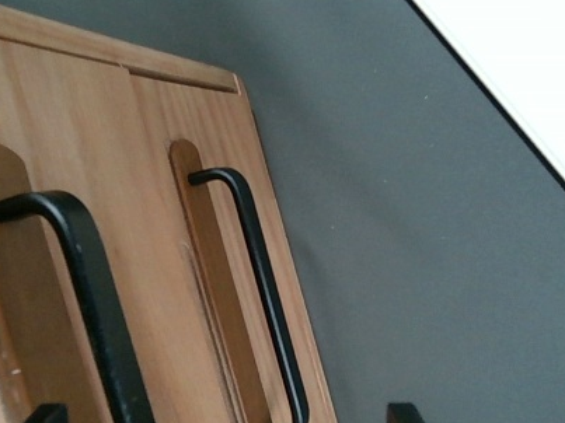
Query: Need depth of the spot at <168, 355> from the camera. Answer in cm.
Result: 24.8 cm.
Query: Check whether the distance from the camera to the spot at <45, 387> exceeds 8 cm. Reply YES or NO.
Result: YES.
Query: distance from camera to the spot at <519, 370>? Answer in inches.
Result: 15.5 in.
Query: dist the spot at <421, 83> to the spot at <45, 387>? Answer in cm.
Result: 31.4 cm.
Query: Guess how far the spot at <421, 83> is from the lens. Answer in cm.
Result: 38.7 cm.
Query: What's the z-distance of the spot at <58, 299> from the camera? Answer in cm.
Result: 18.8 cm.
